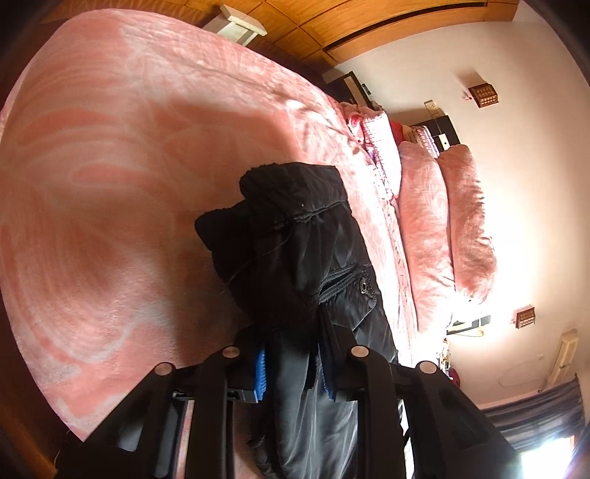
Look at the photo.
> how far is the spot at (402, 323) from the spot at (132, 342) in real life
About 21.6 in.
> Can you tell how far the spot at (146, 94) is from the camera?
The camera is 4.2 in from the spot at (146, 94).
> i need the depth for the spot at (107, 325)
2.9 in or so.
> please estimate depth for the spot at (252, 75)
Roughly 9.6 in.
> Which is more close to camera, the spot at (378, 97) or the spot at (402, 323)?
It's the spot at (402, 323).
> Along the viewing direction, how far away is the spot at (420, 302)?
Approximately 25.5 in.
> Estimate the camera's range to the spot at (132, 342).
3.2 in or so.
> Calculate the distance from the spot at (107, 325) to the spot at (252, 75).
Just about 13.0 in.
